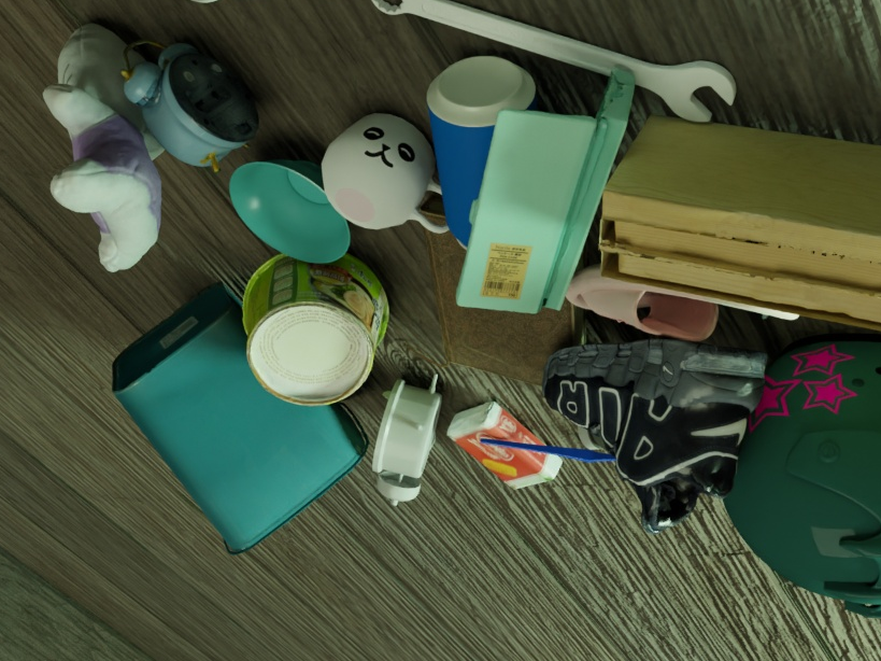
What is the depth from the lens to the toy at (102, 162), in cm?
84.1
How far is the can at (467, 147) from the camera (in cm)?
75.6
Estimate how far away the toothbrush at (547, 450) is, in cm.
105.8
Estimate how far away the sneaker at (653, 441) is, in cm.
81.7
